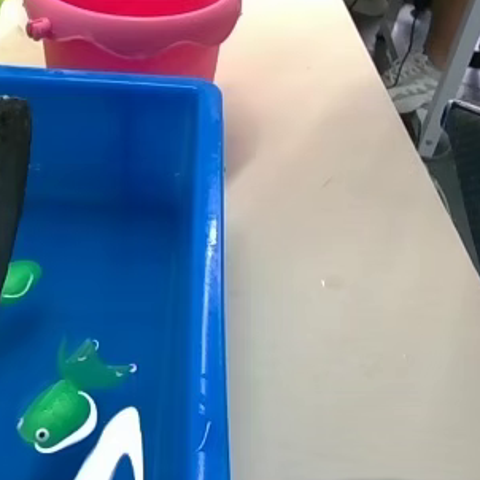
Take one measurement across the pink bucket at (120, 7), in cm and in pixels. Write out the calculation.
True size ≈ 10.4 cm
Opposite edges: (25, 1), (237, 16)
Size in pixels = √((237 − 25)² + (16 − 1)²) = 213 px
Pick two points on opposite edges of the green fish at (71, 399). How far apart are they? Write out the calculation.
True size ≈ 3.6 cm
Opposite edges: (40, 450), (98, 357)
Size in pixels = √((98 − 40)² + (450 − 357)²) = 110 px
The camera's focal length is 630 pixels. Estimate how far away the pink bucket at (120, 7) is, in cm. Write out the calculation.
Distance from the camera = focal length × true size / size in pixels = 630 × 10.4 / 213 = 30.8 cm
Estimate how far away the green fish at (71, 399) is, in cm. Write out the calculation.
Distance from the camera = focal length × true size / size in pixels = 630 × 3.6 / 110 = 20.6 cm
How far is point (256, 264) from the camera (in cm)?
29.2
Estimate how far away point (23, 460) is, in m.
0.189
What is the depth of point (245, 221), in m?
0.317
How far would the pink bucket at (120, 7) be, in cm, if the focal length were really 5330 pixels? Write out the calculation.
Distance from the camera = focal length × true size / size in pixels = 5330 × 10.4 / 213 = 260.2 cm
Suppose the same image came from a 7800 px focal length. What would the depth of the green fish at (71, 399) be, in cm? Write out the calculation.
Distance from the camera = focal length × true size / size in pixels = 7800 × 3.6 / 110 = 255.3 cm
